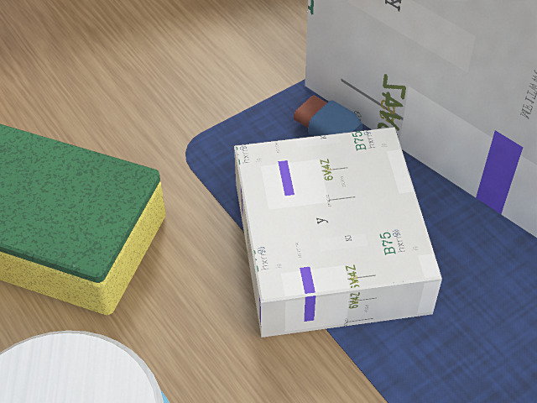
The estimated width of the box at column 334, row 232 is 7 centimetres.
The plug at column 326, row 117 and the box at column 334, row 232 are 8 centimetres apart.
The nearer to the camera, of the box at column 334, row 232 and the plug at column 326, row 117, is the box.
